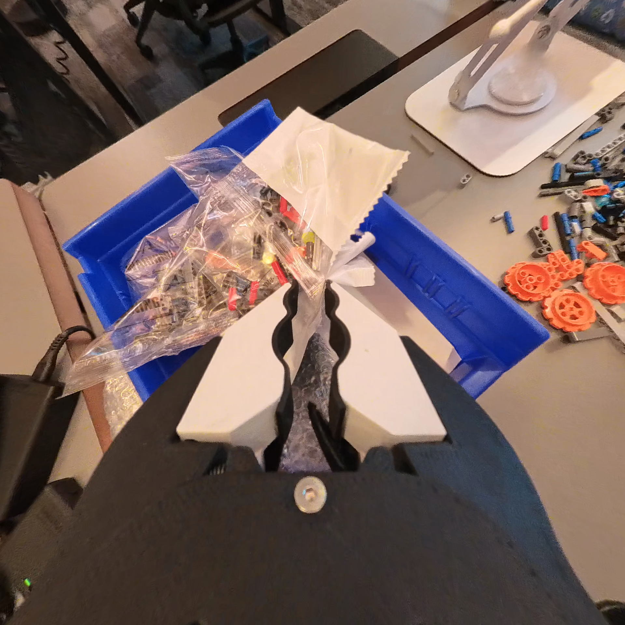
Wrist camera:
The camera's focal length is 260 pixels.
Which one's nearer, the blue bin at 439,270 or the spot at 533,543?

The spot at 533,543, I think.

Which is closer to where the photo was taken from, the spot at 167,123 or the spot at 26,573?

Closer: the spot at 26,573

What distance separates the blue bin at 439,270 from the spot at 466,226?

Straight line: 13.9 cm.

